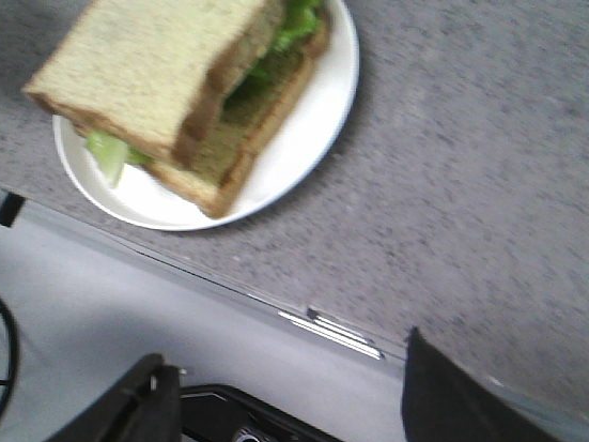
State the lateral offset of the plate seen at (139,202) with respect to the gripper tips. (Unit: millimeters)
Left 86mm.
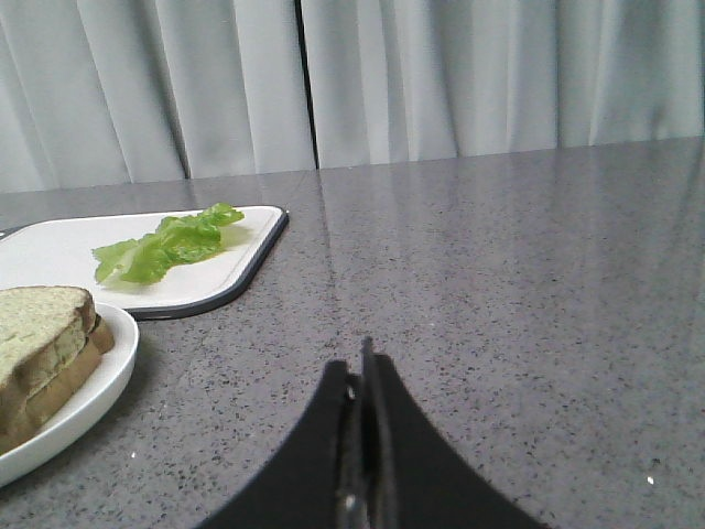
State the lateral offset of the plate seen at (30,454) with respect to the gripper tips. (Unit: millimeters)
Left 146mm.
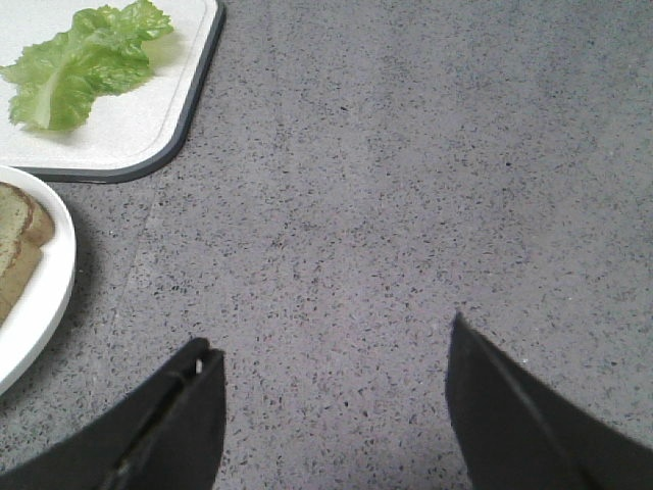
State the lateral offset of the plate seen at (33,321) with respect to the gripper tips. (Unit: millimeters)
Left 157mm.
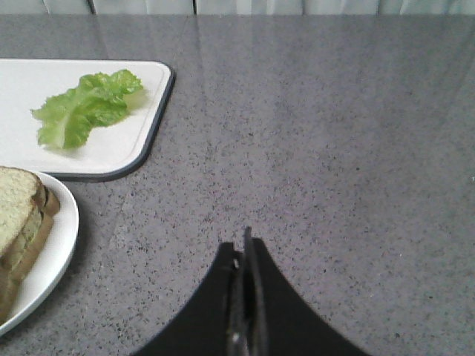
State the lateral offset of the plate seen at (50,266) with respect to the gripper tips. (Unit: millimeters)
Left 155mm.
